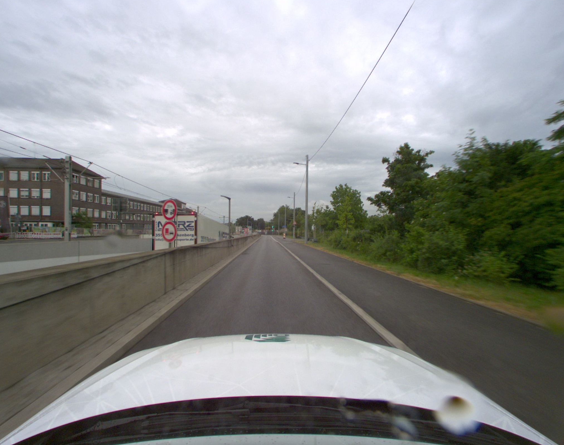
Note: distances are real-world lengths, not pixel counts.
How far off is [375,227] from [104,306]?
853 inches

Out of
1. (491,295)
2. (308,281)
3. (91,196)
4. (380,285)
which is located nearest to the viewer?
(491,295)

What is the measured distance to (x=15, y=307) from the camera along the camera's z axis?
2.33m

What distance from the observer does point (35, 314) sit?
2538 millimetres

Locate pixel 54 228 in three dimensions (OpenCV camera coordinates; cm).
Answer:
(-4420, 108, 4949)

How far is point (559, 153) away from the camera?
395 inches

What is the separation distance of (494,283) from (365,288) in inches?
173

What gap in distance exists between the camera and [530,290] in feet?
23.5

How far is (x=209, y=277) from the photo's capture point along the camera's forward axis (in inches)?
333

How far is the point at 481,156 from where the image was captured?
11.0 m

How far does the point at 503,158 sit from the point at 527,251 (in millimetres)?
5390

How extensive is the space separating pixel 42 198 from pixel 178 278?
71.4 metres

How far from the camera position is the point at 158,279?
5.60m

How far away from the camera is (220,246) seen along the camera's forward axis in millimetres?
13248

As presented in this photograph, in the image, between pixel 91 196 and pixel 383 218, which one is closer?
pixel 383 218

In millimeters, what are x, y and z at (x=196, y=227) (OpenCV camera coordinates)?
(-4925, 309, 15259)

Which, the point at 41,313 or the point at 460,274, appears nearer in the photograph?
the point at 41,313

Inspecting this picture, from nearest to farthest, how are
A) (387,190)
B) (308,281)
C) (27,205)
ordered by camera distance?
(308,281), (387,190), (27,205)

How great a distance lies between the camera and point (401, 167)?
20.2 meters

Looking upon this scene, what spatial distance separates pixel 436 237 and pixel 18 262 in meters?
18.3

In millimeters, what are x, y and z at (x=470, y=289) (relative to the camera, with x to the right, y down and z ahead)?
(4618, 1650, 6969)

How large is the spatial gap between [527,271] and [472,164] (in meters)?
3.95

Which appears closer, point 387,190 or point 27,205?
point 387,190
